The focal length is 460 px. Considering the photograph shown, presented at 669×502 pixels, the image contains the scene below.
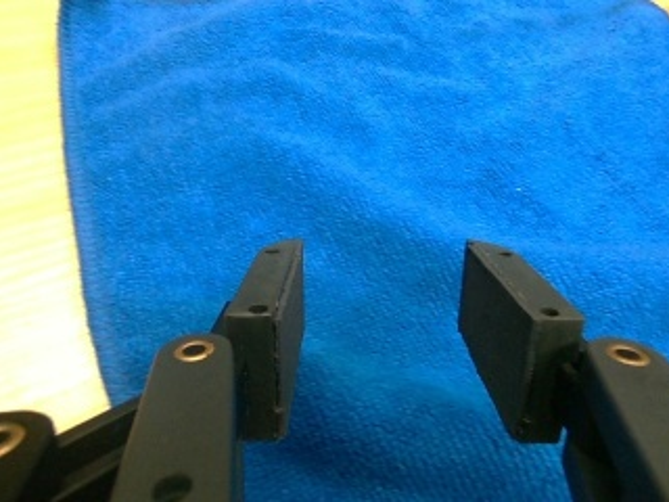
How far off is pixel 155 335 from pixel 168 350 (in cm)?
6.8

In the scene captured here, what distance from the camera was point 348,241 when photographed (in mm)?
153

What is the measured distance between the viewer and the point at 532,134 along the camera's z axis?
0.619 feet

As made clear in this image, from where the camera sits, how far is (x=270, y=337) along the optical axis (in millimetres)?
74

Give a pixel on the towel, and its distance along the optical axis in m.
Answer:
(400, 137), 0.179 m

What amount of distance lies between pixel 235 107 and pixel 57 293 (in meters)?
0.092

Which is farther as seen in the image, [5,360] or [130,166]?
[130,166]

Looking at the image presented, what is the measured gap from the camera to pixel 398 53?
208 mm

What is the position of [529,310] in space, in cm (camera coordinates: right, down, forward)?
(3.2, 1.0, 7.4)

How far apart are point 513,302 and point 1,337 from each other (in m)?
0.135

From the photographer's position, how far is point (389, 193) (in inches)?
6.39

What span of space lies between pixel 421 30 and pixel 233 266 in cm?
15.5

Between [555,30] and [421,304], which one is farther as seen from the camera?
[555,30]

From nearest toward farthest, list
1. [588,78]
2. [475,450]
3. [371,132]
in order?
[475,450] < [371,132] < [588,78]

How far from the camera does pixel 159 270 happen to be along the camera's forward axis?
141mm

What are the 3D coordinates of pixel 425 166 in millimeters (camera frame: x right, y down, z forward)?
(35, -32, 173)

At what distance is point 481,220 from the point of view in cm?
16.5

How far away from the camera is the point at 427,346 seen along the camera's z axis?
138 mm
